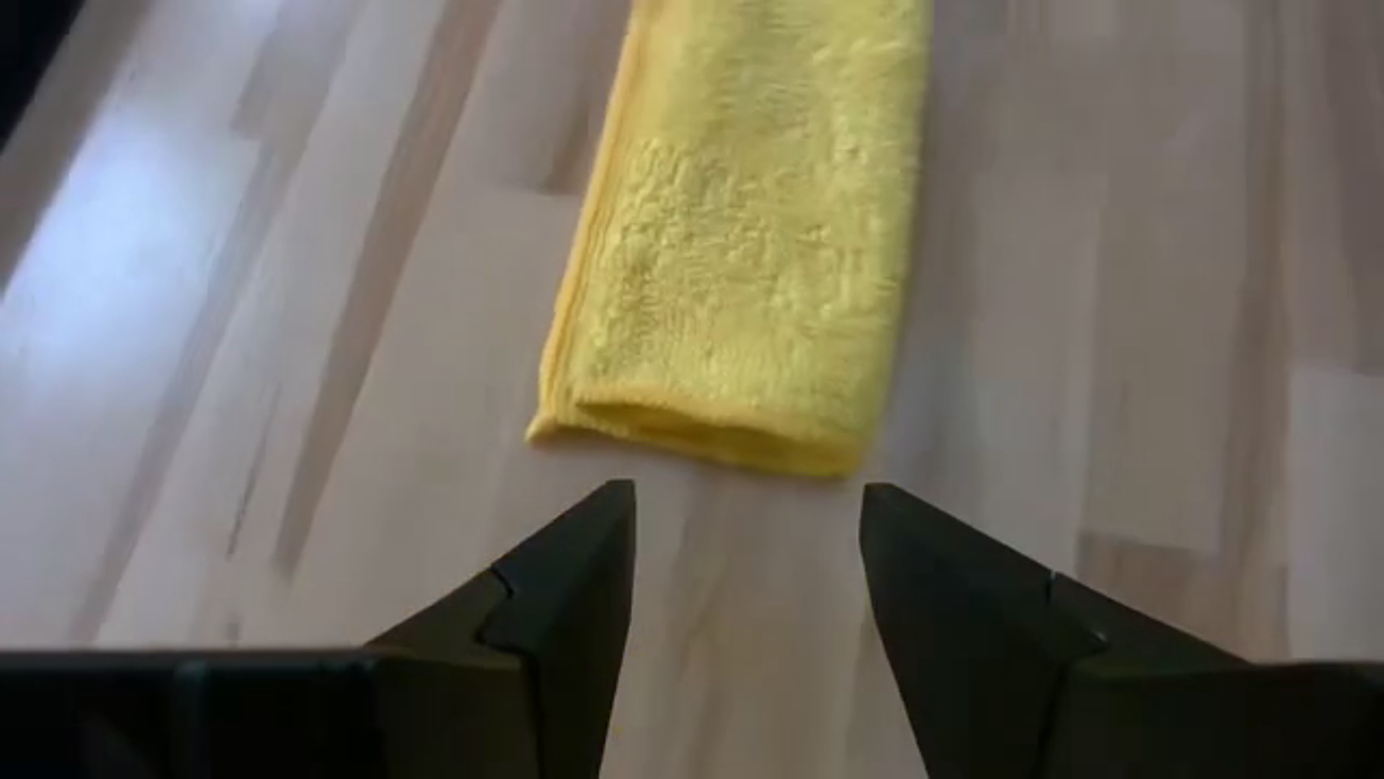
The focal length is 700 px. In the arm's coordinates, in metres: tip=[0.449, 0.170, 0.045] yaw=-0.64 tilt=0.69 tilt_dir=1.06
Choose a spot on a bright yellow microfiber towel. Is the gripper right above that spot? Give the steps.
Bright yellow microfiber towel: pixel (719, 355)
Going straight down, the gripper lands at: (766, 547)
Offset right in the picture ≈ -0.008 m
Offset up in the picture ≈ 0.036 m
Picture right, in the arm's axes = (cos(yaw), sin(yaw)) = (cos(-0.64), sin(-0.64)) = (0.802, -0.597)
Picture up, in the arm's axes = (-sin(yaw), cos(yaw)) = (0.597, 0.802)
Move = offset right × picture right + offset up × picture up = -0.008 × (0.802, -0.597) + 0.036 × (0.597, 0.802) = (0.015, 0.034) m
Target = tip + move = (0.449, 0.170) + (0.015, 0.034) = (0.464, 0.204) m
Length of the move = √(0.015² + 0.034²) = 0.037 m
Lined up (within 0.02 m)? 0.037 ≥ 0.02, so no
